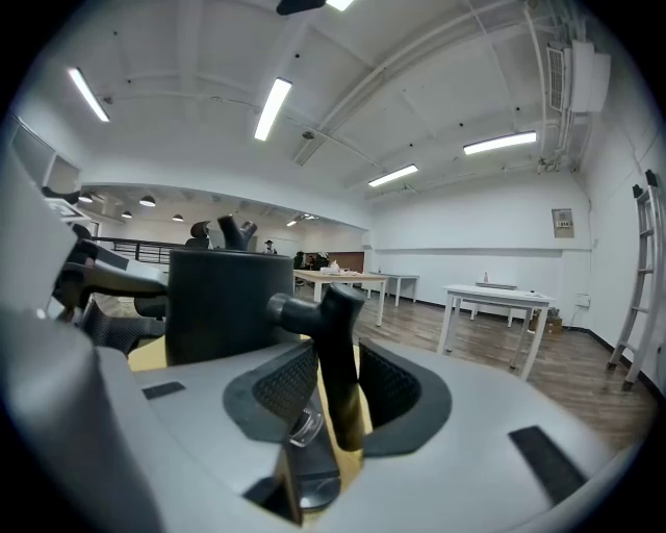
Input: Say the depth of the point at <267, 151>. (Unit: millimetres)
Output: ~3470 mm
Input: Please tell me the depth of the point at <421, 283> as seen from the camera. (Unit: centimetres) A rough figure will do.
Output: ~406 cm
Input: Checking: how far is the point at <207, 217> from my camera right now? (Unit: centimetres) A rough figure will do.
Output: ~533 cm
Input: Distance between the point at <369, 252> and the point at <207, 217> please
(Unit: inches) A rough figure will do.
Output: ~263 in
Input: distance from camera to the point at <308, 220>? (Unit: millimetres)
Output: ~6430 mm
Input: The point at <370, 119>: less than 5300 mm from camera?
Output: Yes
